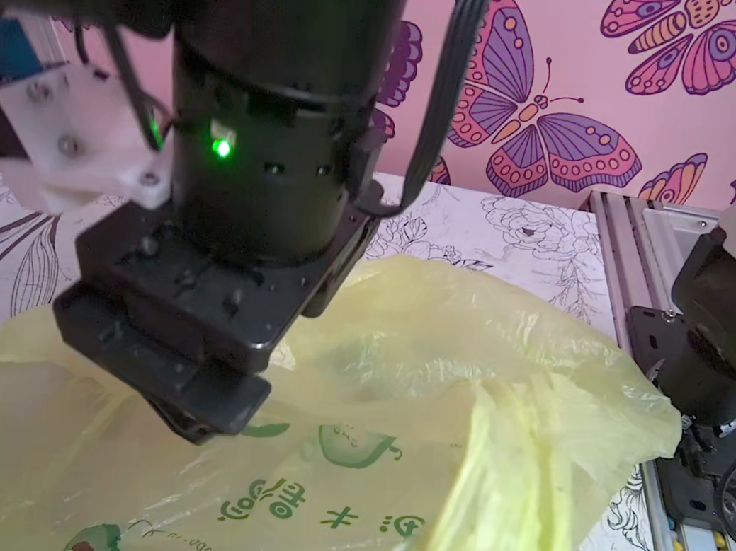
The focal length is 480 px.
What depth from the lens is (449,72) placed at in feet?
0.428

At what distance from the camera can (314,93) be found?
0.394ft

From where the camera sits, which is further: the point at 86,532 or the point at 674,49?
the point at 674,49

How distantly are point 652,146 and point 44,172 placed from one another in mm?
603

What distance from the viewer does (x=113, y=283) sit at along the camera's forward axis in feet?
0.494

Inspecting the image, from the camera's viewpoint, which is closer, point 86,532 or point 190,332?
point 190,332

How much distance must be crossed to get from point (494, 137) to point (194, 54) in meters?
0.532

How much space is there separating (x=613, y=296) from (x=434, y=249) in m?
0.191

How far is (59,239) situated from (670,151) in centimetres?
67.4

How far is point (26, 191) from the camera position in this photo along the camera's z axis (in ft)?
0.610

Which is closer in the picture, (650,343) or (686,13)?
(650,343)

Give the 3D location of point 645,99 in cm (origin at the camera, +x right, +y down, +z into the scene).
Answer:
(31.7, -18.6, 53.1)

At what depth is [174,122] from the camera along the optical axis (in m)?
0.140

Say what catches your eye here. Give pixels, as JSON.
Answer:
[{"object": "bag", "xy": [268, 512]}]

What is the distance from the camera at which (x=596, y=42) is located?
20.12 inches

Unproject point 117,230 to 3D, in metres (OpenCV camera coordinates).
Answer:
(-0.075, -0.012, 0.155)

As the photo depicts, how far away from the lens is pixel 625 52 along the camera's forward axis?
1.670 feet

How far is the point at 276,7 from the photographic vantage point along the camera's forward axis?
0.108m
